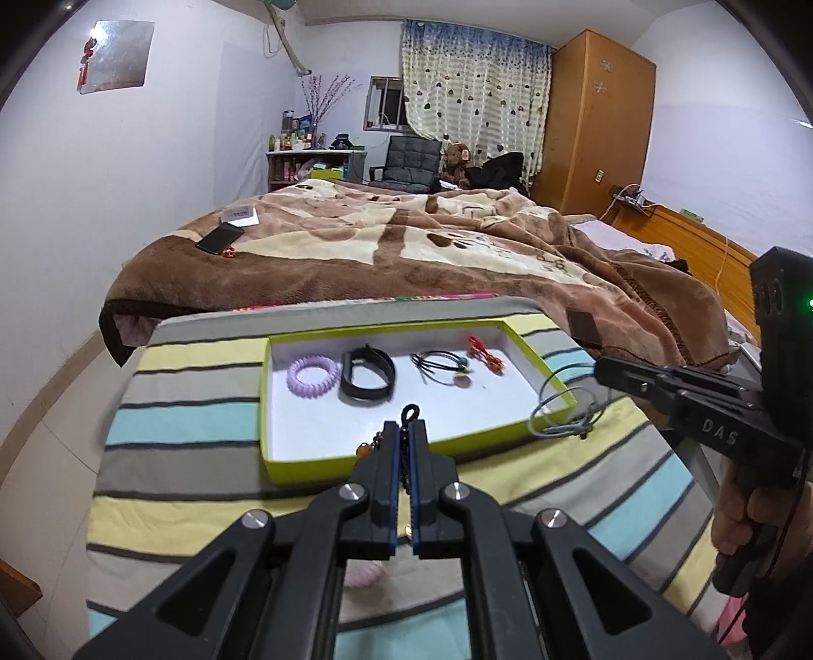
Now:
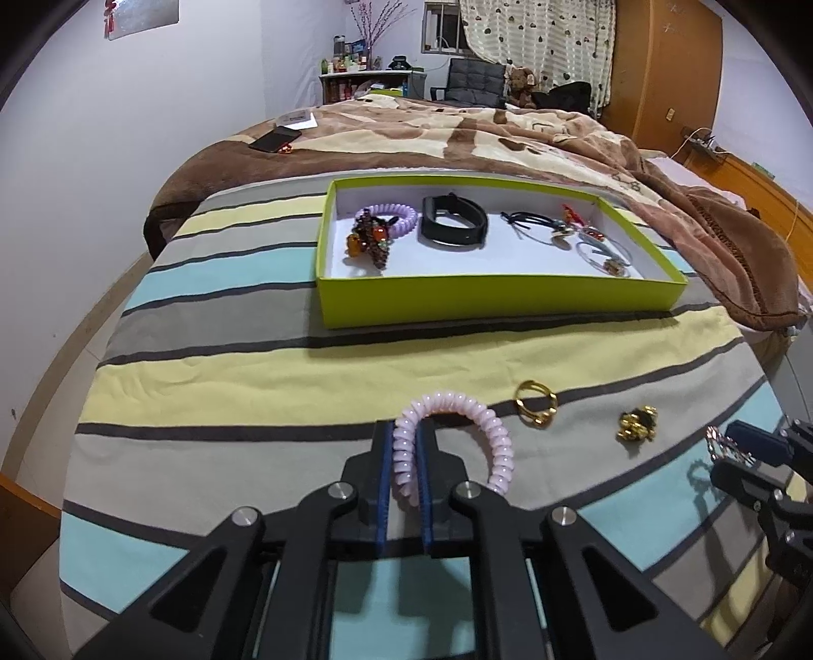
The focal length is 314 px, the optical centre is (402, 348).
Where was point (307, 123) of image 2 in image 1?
[250, 219]
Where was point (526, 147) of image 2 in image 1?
[453, 241]
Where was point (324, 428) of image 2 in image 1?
hidden
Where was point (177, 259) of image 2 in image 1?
[144, 398]
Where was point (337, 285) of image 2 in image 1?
[277, 464]
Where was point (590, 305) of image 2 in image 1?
[475, 448]
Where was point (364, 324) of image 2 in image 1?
[299, 483]
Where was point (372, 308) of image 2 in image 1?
[303, 474]
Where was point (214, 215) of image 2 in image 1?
[169, 350]
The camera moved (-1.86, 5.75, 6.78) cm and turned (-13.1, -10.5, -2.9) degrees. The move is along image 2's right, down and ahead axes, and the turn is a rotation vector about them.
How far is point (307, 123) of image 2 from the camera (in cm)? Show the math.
Same point in image 1: (250, 219)
Lens distortion: too large to triangulate
Estimated depth: about 69.8 cm
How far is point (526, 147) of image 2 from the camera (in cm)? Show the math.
Same point in image 1: (453, 241)
Lens distortion: too large to triangulate
Estimated depth: about 66.3 cm
